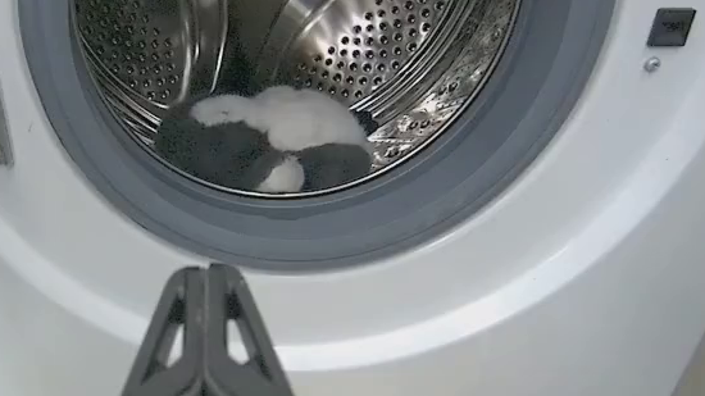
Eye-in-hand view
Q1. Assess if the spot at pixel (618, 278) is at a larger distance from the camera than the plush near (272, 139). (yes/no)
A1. no

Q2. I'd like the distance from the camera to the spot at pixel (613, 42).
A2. Maybe 41.5 cm.

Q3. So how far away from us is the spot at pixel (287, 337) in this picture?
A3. Close to 47.7 cm.

